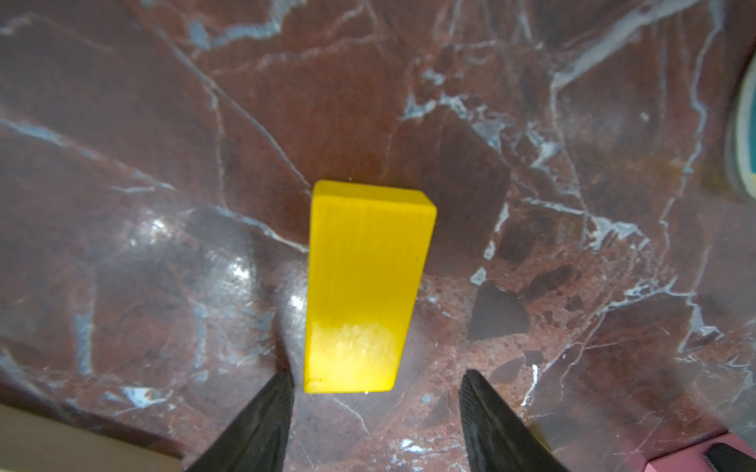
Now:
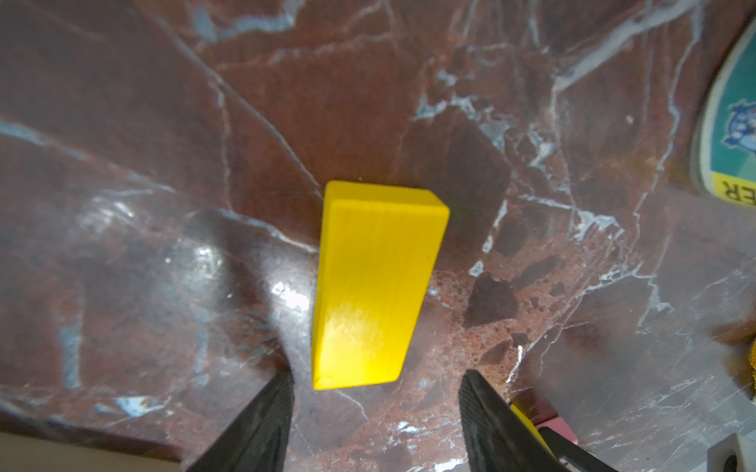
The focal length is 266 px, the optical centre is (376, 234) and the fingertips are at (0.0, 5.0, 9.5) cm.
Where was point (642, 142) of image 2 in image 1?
[662, 141]
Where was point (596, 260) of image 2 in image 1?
[618, 272]
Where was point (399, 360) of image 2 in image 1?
[393, 367]
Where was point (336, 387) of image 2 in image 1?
[327, 391]
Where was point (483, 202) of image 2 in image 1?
[481, 205]
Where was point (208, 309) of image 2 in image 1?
[206, 305]
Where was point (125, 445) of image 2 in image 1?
[131, 435]
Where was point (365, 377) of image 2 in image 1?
[358, 383]
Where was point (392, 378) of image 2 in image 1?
[387, 387]
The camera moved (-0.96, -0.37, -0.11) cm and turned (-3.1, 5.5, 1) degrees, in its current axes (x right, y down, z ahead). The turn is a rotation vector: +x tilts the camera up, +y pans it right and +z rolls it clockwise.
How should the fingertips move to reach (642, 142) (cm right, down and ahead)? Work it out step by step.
In image 1: (662, 141)
Lens distortion: small
With the camera's turn undone = (662, 141) rotated by (3.1, -5.5, -1) degrees = (615, 129)
Parallax in x = 615 - 642 = -27 px
Pixels from centre = 615 - 376 = 239 px
Depth = (focal length * move right - pixels from centre * move ahead) / parallax = (266 * (-0.96) - 239 * (-0.11)) / (-27) = (-255.36 - (-26.29)) / (-27) = -229.07 / (-27) = 8.5 cm
Right of the camera = (x - centre x) * depth / focal length = (642 - 376) * 8.5 / 266 = 8.5 cm
Down from the camera = (y - centre y) * depth / focal length = (142 - 234) * 8.5 / 266 = -2.9 cm
From the fingertips = (right, down, depth) - fingertips = (8.5, -2.9, 8.5) - (0.0, 5.0, 9.5) = (8.5, -7.9, -1.0) cm
Is that point where the fingertips would close? no
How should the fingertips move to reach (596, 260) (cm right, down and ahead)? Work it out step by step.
In image 1: (618, 272)
Lens distortion: small
With the camera's turn undone = (618, 272) rotated by (3.1, -5.5, -1) degrees = (574, 251)
Parallax in x = 574 - 596 = -22 px
Pixels from centre = 574 - 376 = 198 px
Depth = (focal length * move right - pixels from centre * move ahead) / parallax = (266 * (-0.96) - 198 * (-0.11)) / (-22) = (-255.36 - (-21.78)) / (-22) = -233.58 / (-22) = 10.6 cm
Right of the camera = (x - centre x) * depth / focal length = (596 - 376) * 10.6 / 266 = 8.8 cm
Down from the camera = (y - centre y) * depth / focal length = (260 - 234) * 10.6 / 266 = 1.0 cm
From the fingertips = (right, down, depth) - fingertips = (8.8, 1.0, 10.6) - (0.0, 5.0, 9.5) = (8.8, -4.0, 1.1) cm
Is that point where the fingertips would close? no
